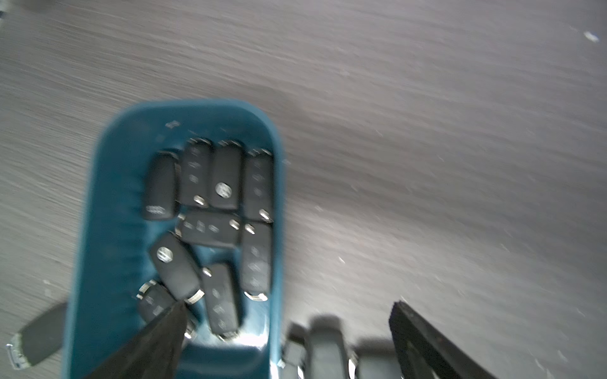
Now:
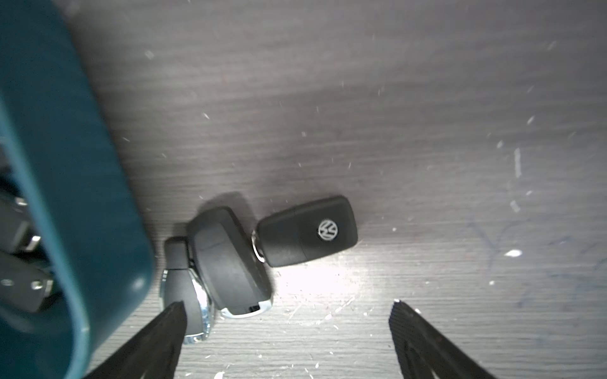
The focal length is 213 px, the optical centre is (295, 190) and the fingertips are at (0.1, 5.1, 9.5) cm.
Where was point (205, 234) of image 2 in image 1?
[323, 349]
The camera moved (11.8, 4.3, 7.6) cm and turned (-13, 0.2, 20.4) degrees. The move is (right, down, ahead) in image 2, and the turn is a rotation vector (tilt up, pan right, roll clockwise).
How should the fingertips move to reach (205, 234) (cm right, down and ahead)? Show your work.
In image 1: (323, 349)
Lens distortion: small
Corrected for the turn = (323, 349) rotated by (13, -0.2, -20.4) degrees = (358, 268)
Parallax in x = 358 − 205 = 153 px
Pixels from centre = 358 − 295 = 63 px
Depth = (focal length × move right − pixels from centre × move ahead) / parallax = (213 × 11.8 − 63 × 7.6) / 153 = (2513.4 − 478.8) / 153 = 2034.6 / 153 = 13.3 cm
Right of the camera = (x − centre x) × depth / focal length = (205 − 295) × 13.3 / 213 = -5.6 cm
Down from the camera = (y − centre y) × depth / focal length = (234 − 190) × 13.3 / 213 = 2.7 cm
Offset = (right, down, depth) − fingertips = (-5.6, 2.7, 13.3) − (0.1, 5.1, 9.5) = (-5.7, -2.4, 3.8) cm
Between the fingers? no
